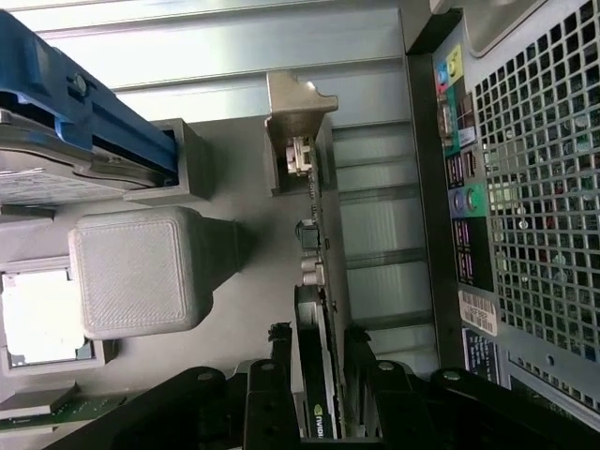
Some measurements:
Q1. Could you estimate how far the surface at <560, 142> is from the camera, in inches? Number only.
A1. 4.8

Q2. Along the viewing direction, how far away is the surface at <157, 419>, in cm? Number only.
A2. 8.1

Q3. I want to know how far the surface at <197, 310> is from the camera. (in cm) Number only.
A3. 8.3

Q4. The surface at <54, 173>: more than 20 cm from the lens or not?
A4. no

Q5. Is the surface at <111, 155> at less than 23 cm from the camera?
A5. yes

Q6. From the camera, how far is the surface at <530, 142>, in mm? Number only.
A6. 139

